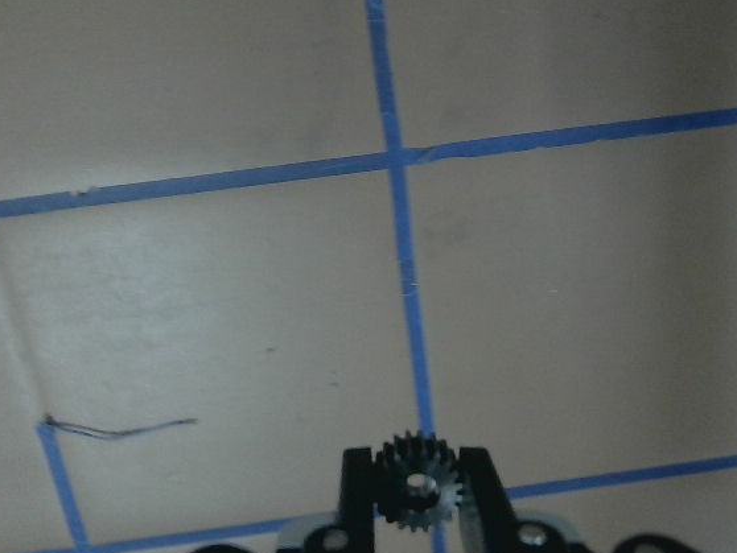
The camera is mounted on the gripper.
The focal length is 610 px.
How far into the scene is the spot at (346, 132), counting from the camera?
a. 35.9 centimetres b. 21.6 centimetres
a.
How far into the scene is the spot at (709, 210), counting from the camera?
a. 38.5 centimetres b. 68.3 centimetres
a.
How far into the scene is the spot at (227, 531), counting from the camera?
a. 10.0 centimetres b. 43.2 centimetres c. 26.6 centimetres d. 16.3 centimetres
b.
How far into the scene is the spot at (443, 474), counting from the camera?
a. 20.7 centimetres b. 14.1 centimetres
b.
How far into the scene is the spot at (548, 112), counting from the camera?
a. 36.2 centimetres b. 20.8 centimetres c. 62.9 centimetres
a.
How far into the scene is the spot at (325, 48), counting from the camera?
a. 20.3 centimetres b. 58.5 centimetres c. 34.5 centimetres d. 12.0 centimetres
c.
